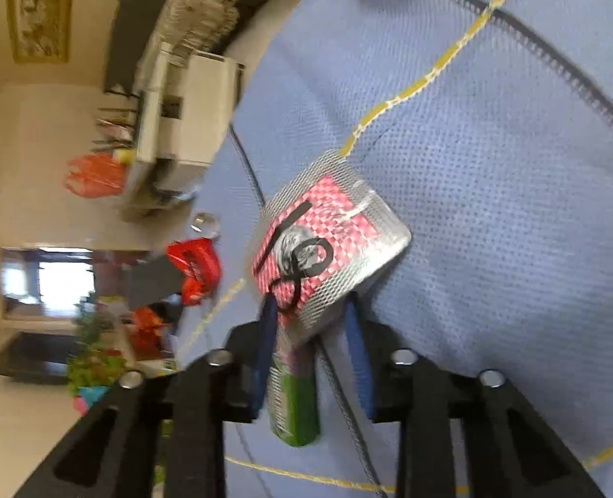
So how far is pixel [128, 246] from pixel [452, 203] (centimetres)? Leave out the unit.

333.1

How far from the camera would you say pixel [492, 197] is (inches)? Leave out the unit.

3.5

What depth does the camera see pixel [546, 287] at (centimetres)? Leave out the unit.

7.4

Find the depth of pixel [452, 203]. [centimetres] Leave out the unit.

10.1

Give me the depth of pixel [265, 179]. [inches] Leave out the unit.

7.9

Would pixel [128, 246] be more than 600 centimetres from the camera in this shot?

no

